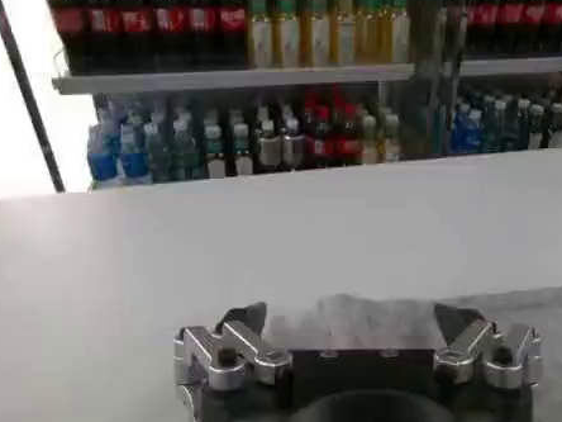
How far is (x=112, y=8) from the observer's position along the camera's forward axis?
0.971m

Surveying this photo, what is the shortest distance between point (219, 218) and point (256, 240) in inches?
1.68

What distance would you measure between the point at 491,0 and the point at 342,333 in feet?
3.855

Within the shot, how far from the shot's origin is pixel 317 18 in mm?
1031

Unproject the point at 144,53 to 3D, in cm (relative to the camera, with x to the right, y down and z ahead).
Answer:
(-32.0, -37.4, 102.9)

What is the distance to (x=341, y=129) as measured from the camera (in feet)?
3.820

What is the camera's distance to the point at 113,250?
295 millimetres

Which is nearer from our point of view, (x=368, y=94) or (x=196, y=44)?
(x=196, y=44)

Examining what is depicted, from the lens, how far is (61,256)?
292 mm

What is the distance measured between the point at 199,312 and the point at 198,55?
93.1 cm

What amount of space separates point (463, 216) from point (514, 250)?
50 mm

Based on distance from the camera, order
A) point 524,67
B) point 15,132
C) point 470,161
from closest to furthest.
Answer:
point 470,161 < point 524,67 < point 15,132

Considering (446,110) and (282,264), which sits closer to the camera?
(282,264)

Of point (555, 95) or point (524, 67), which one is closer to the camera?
point (524, 67)

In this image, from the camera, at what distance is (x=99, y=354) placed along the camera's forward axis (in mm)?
218

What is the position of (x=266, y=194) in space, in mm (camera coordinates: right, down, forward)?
(-11, -14, 355)

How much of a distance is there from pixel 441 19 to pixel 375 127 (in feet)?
1.071

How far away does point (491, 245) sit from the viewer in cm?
27.9

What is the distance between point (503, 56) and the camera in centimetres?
111.5

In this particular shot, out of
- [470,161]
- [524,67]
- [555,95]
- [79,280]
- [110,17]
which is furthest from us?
[555,95]

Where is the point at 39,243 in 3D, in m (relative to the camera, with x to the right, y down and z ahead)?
(-0.165, 0.023, 0.307)

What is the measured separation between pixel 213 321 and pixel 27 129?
5.902 ft

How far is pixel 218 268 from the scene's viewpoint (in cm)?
27.3
